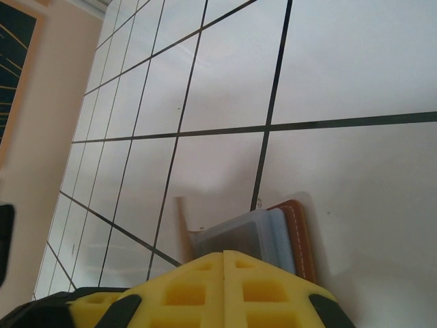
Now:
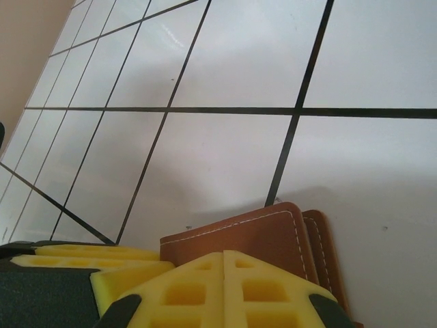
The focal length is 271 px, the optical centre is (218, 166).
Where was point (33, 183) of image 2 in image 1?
[88, 205]
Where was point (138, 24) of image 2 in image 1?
[148, 61]
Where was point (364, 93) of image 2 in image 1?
[310, 110]
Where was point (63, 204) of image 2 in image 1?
[112, 220]
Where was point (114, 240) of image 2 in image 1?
[152, 244]
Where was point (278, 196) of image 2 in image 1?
[259, 197]
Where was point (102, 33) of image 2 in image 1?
[122, 70]
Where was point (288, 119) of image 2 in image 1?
[261, 135]
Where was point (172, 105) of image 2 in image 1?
[180, 130]
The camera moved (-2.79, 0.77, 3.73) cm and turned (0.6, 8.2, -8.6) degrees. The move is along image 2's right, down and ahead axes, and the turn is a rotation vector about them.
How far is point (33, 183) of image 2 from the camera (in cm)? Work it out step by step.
In image 1: (88, 205)
Lens distortion: small
With the camera's turn undone = (88, 205) rotated by (-0.6, -8.2, 8.6) degrees = (31, 187)
Shift in y = 187 - 183 = 4 px, too small to triangulate
Depth ≈ 31.2 cm
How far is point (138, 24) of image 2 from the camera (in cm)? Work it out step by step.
In image 1: (148, 61)
Lens distortion: small
With the camera's turn undone = (148, 61) rotated by (-0.6, -8.2, 8.6) degrees = (123, 47)
Shift in y = 47 - 24 = 23 px
Pixels from centre = 47 - 166 = -119 px
Depth = (focal length × move down - pixels from centre × move ahead) / shift = (271 × 0.77 - (-119) × 3.73) / 23 = (208.67 - (-443.87)) / 23 = 652.54 / 23 = 28.4 cm
